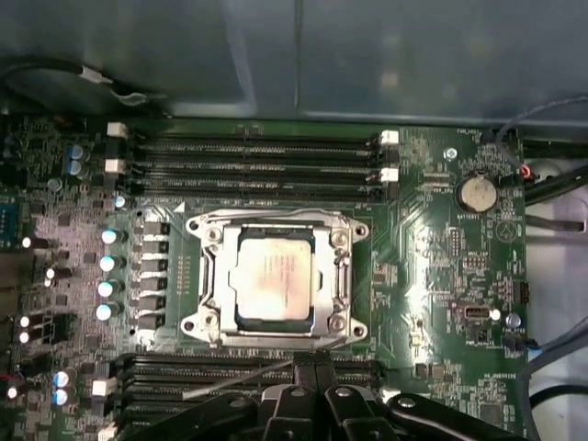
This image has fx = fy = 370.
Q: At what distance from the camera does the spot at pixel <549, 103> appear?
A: About 176 mm
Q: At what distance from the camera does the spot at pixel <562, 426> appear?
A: About 212 mm
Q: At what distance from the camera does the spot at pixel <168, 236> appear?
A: About 206 mm
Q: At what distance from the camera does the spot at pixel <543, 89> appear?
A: About 169 mm
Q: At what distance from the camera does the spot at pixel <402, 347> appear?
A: About 202 mm
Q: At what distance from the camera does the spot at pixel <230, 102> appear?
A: About 198 mm
